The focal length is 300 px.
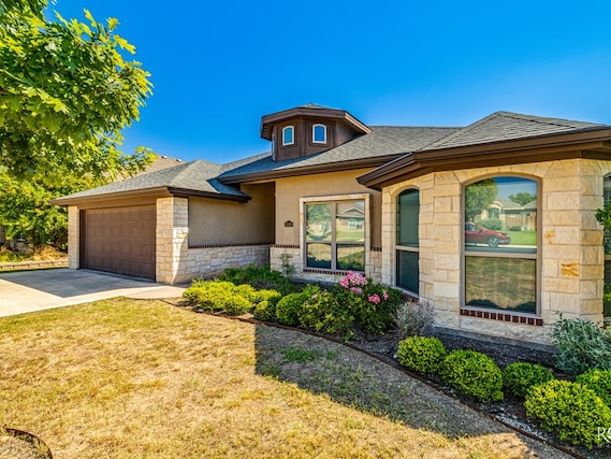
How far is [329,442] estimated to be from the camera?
262 cm

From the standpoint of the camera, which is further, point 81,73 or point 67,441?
point 81,73

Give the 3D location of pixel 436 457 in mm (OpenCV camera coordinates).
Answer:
(1083, 1877, 2419)

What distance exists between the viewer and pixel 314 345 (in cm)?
475

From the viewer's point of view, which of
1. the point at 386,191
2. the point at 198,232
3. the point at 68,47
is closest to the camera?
the point at 68,47

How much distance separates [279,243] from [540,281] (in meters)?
7.52

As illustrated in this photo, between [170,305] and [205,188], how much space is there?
14.9 ft

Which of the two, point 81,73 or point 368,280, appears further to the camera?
point 368,280

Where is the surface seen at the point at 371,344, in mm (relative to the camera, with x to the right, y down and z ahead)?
(1081, 1887, 4841)

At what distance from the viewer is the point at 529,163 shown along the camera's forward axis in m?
4.44

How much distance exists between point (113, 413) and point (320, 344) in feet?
9.18

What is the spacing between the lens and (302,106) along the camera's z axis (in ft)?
36.0

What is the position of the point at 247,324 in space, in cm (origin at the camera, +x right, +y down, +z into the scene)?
(-115, 189, 594)

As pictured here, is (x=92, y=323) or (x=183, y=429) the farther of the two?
(x=92, y=323)

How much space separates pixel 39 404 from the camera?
10.8ft

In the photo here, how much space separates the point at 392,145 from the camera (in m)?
9.27

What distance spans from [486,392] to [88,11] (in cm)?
722

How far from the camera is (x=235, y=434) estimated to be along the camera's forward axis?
108 inches

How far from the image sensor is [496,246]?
4.69 meters

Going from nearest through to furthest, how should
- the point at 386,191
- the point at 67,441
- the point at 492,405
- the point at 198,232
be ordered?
the point at 67,441 < the point at 492,405 < the point at 386,191 < the point at 198,232

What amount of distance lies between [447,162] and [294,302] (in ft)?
12.3

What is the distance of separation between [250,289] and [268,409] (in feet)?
14.8

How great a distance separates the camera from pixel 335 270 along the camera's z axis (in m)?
9.03
